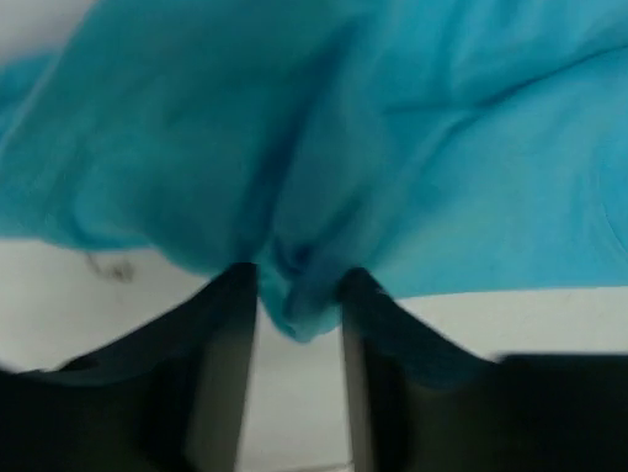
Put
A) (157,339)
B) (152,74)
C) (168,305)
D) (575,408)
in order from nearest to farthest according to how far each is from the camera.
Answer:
(575,408) → (157,339) → (152,74) → (168,305)

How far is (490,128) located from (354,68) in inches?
2.17

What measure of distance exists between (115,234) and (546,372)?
13.8 centimetres

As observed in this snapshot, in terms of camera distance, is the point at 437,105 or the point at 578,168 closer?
the point at 437,105

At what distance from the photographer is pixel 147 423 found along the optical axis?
0.220 ft

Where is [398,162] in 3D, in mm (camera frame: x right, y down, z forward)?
(28, -25, 160)

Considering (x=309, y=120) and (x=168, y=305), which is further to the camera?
(x=168, y=305)

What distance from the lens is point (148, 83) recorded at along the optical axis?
5.08 inches

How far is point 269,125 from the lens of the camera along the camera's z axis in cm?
14.5

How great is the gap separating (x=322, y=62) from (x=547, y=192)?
4.12 inches

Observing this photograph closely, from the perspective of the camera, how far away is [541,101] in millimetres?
164

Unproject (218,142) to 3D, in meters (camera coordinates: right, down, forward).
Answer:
(-0.029, -0.028, 0.145)

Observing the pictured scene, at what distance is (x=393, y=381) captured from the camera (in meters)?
0.076

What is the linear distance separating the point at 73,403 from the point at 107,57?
10.1cm

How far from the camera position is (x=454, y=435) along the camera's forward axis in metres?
0.052

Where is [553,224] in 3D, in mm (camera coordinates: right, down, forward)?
(96, -5, 191)

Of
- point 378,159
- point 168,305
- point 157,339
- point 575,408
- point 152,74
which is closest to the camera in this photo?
point 575,408

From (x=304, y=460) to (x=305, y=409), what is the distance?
0.148 feet

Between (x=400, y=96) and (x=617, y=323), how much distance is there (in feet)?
0.691

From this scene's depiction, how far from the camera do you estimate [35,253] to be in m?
0.150

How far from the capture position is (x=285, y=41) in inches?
5.27

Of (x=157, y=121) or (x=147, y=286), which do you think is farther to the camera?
(x=147, y=286)

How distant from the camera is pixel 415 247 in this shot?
0.175m
